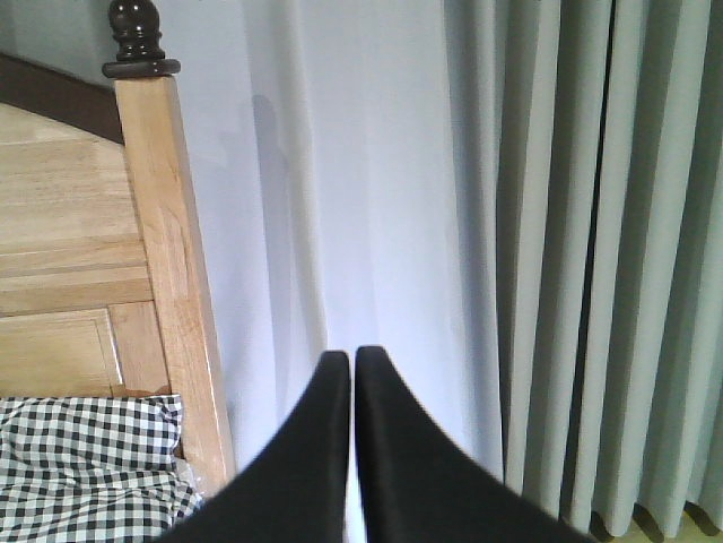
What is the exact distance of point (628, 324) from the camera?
3.577ft

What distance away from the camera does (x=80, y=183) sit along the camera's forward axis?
734 mm

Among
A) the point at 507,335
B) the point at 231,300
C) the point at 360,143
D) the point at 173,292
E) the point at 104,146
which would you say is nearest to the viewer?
the point at 104,146

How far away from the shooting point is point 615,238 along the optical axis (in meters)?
0.99

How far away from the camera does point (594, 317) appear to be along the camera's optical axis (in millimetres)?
1031

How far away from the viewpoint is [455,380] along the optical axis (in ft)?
3.06

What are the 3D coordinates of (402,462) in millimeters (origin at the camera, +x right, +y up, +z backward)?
(7, -29, -76)

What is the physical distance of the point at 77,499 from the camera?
0.70 metres

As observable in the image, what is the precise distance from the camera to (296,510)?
65 millimetres

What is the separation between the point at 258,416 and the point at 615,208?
2.300 ft

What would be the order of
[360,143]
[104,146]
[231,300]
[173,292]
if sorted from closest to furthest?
1. [104,146]
2. [173,292]
3. [360,143]
4. [231,300]

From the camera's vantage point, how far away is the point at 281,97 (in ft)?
2.72

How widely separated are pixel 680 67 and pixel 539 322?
501mm

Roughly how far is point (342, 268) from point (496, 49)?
417 mm

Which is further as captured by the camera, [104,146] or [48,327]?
[48,327]

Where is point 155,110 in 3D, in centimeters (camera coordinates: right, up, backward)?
(-24.1, 16.9, -69.5)

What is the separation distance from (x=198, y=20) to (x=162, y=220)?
29.7cm

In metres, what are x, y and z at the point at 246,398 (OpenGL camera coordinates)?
(-0.173, -0.251, -0.935)

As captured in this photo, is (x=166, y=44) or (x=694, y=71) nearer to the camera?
(x=166, y=44)

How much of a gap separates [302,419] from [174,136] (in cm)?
68.5

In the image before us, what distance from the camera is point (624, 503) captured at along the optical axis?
3.960ft

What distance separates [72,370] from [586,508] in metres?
1.03
